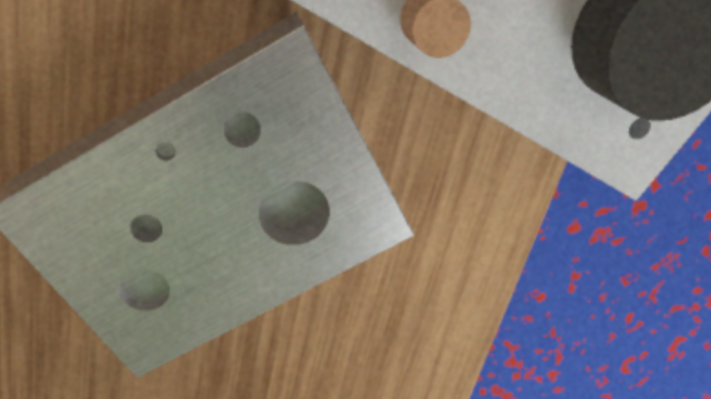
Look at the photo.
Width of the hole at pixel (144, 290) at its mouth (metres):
0.02
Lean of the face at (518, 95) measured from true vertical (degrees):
90
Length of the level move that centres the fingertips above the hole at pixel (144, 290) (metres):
0.06
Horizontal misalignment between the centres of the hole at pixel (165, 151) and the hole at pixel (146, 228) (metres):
0.03
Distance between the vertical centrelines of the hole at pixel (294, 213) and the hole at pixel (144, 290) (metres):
0.07
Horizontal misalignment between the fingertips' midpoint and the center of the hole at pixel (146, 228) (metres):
0.05
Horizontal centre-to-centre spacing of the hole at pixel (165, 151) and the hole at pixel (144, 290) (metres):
0.06
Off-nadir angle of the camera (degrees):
27
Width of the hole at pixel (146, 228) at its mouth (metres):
0.01
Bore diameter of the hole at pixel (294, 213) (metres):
0.03
